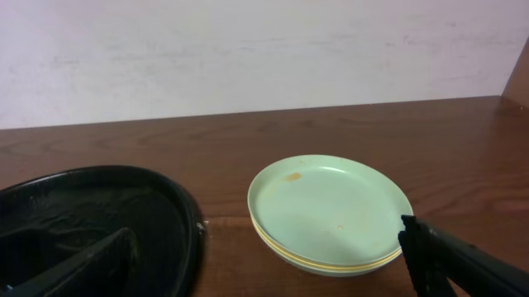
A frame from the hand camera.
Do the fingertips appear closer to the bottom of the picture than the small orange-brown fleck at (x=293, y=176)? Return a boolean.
true
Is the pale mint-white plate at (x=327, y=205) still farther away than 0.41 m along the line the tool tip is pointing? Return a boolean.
false
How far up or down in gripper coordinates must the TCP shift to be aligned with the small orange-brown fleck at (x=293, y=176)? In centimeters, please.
down: 12.5 cm
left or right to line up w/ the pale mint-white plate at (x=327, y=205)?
right
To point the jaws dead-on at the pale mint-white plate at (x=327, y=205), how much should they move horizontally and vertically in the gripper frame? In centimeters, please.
right: 8.1 cm, then down: 13.5 cm
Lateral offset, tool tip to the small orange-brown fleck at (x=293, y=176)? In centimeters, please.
right: 4.2 cm
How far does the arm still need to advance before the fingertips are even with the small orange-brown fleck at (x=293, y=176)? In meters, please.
0.257 m
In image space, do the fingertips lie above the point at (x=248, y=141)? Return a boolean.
false
